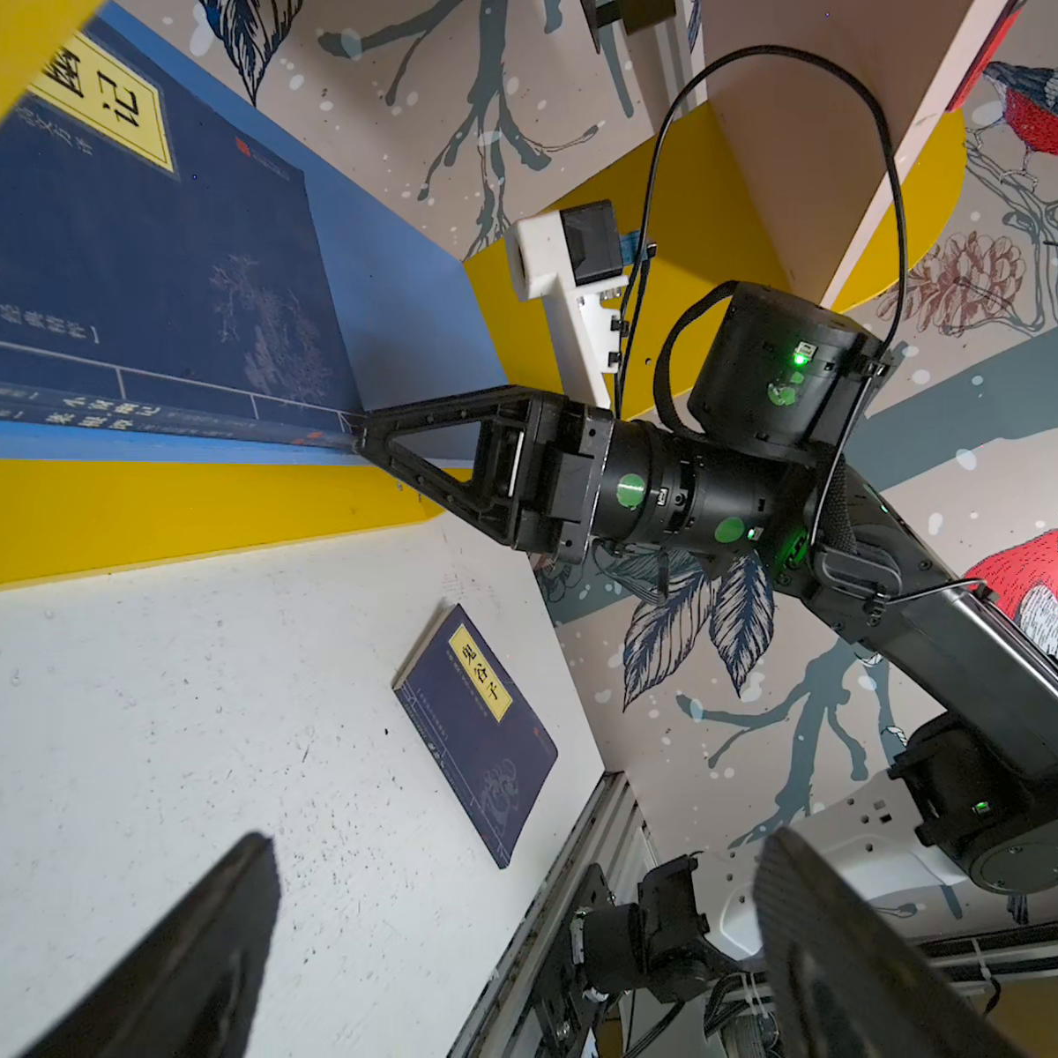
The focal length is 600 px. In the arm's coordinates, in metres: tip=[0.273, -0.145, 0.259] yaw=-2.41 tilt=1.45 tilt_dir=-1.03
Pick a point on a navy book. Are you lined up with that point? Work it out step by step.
Navy book: at (110, 240)
Spot straight below the gripper: left of the picture
Offset right in the picture ≈ -0.103 m (measured parallel to the ground, though from here the point appears right of the landing spot)
Offset up in the picture ≈ 0.149 m
Picture right, in the arm's axes = (cos(yaw), sin(yaw)) = (cos(-2.41), sin(-2.41)) = (-0.744, -0.668)
Picture up, in the arm's axes = (-sin(yaw), cos(yaw)) = (0.668, -0.744)
Move = offset right * picture right + offset up * picture up = -0.103 * (-0.744, -0.668) + 0.149 * (0.668, -0.744) = (0.176, -0.042) m
Goal = tip + move = (0.273, -0.145) + (0.176, -0.042) = (0.449, -0.187) m
Distance to move = sqrt(0.176^2 + (-0.042)^2) = 0.181 m
Lined up (within 0.02 m)? 0.181 >= 0.02, so no
